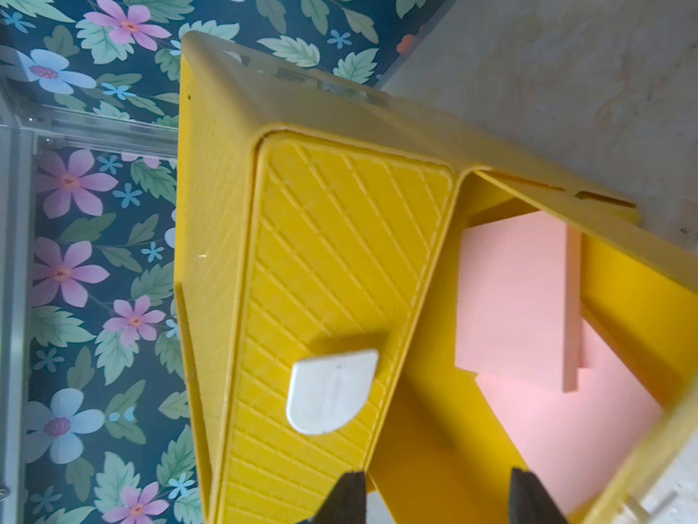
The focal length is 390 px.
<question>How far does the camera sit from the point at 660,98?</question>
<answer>0.20m</answer>
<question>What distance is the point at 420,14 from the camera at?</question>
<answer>0.43m</answer>
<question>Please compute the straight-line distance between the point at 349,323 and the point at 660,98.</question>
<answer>0.22m</answer>
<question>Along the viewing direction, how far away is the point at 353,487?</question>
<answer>0.09m</answer>
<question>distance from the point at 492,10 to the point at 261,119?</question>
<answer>0.31m</answer>
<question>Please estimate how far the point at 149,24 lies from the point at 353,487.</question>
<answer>0.52m</answer>
